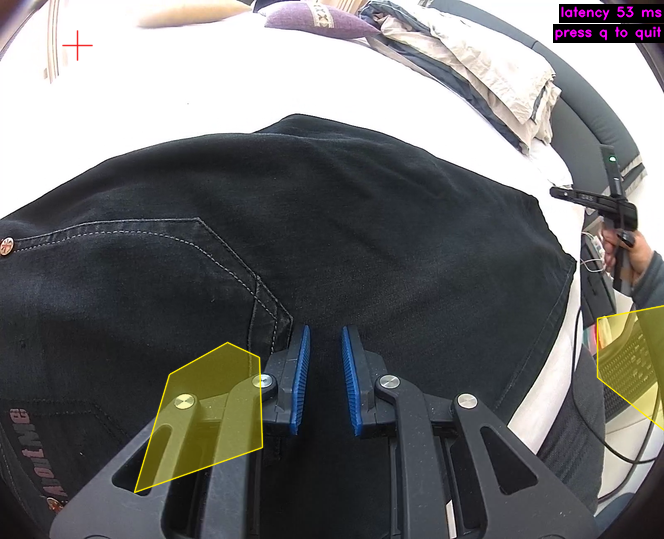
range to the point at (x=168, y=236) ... 12.9 cm
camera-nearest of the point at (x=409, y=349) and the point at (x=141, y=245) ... the point at (x=141, y=245)
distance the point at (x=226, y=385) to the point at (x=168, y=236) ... 9.0 cm
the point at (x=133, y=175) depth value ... 12.8 cm
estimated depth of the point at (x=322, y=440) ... 12.3 cm
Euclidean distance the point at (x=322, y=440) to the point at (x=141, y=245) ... 15.3 cm
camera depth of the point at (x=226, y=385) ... 11.2 cm
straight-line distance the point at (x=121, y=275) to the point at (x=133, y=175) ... 7.2 cm
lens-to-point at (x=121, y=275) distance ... 10.9 cm
